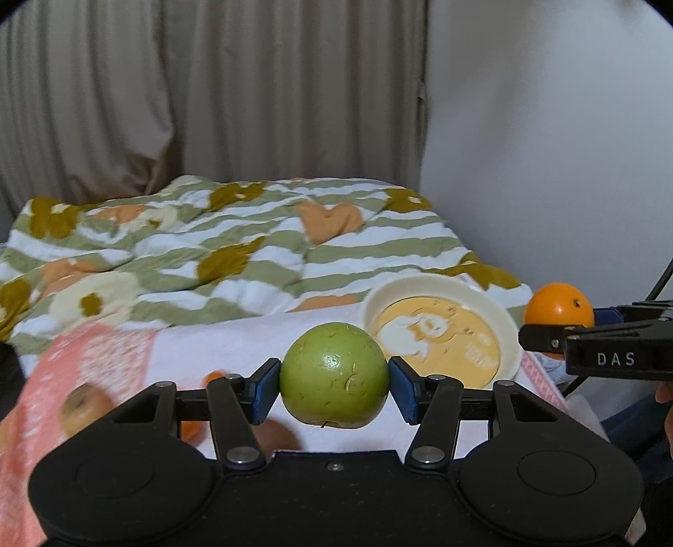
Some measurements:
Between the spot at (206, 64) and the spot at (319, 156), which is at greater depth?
That's the spot at (319, 156).
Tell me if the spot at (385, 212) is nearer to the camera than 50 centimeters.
no
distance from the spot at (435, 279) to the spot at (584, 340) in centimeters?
Roughly 30.6 centimeters.
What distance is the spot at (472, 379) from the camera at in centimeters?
The depth is 32.0 centimeters.
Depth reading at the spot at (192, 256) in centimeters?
About 78.3 centimeters.
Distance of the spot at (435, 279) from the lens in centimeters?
Roughly 42.0 centimeters.
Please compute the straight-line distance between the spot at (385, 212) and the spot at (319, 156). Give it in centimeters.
I'd say 55.0 centimeters.
